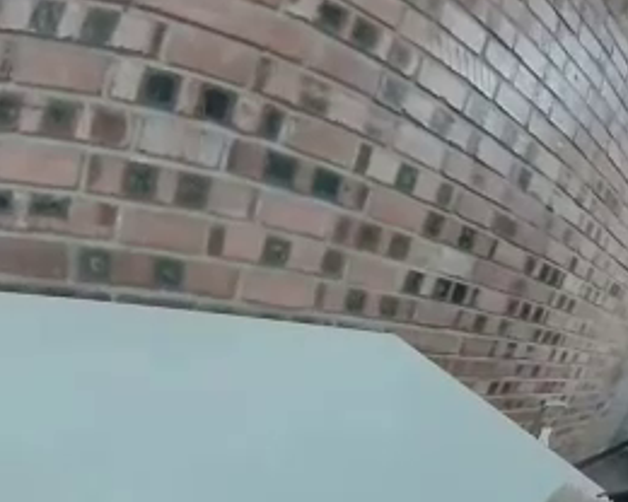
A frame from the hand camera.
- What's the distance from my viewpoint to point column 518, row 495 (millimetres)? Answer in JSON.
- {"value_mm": 259}
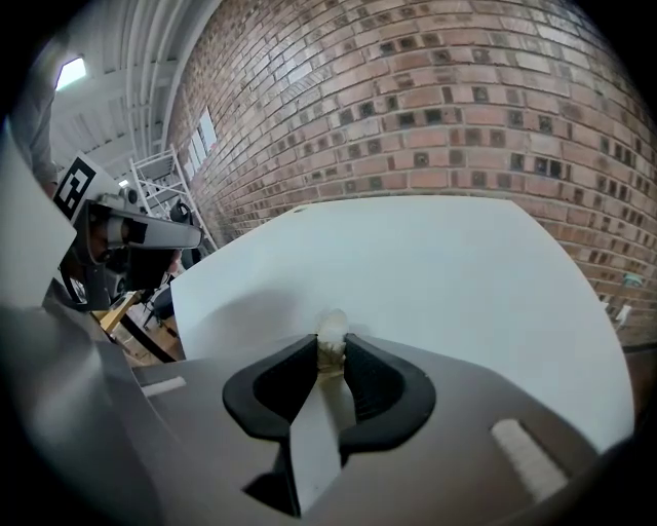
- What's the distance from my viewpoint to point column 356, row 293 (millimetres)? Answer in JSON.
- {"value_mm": 172}
